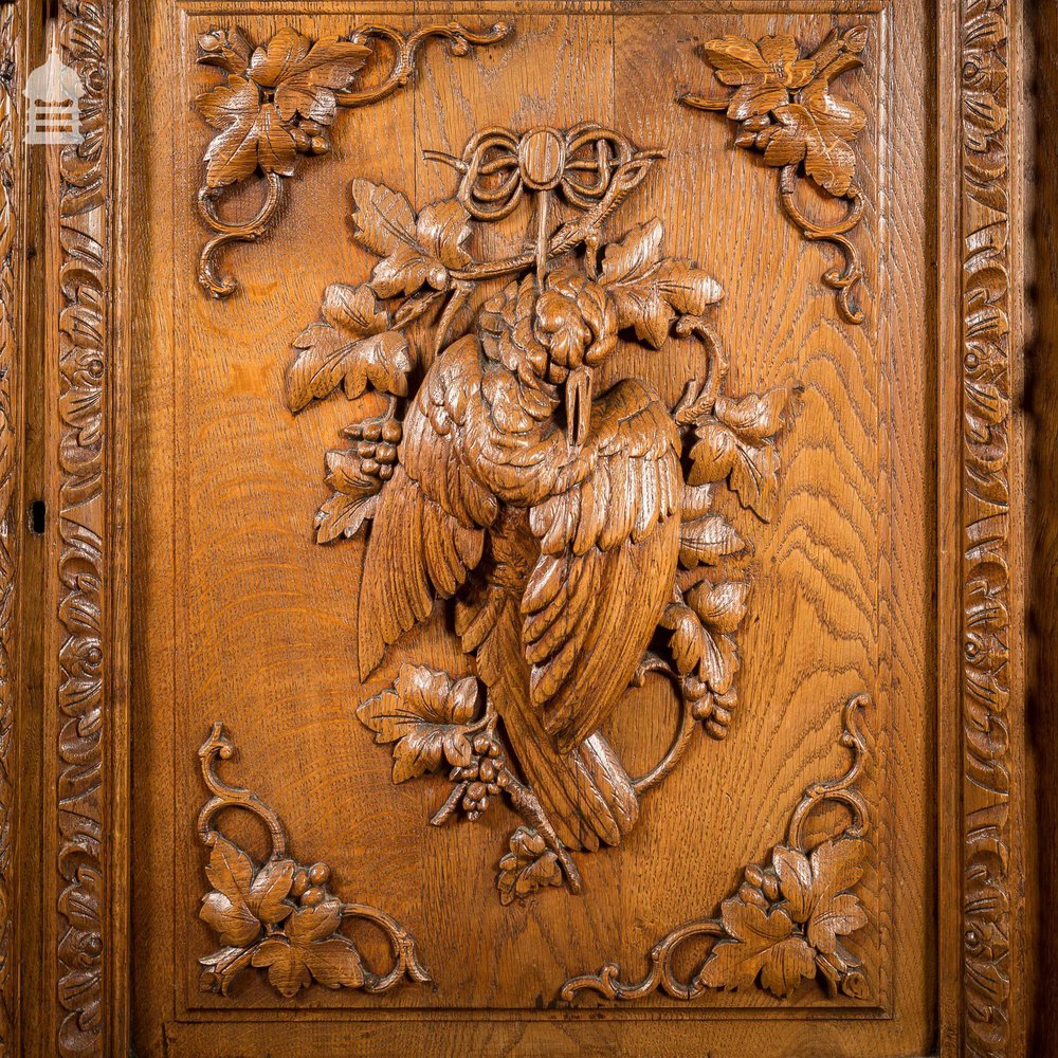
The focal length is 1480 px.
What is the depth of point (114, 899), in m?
0.80
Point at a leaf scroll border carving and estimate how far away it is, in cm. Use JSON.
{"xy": [290, 111], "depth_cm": 80.3}
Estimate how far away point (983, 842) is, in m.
0.80
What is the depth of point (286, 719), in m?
0.81
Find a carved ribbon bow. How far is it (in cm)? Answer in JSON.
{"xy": [539, 166], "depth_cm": 80.4}
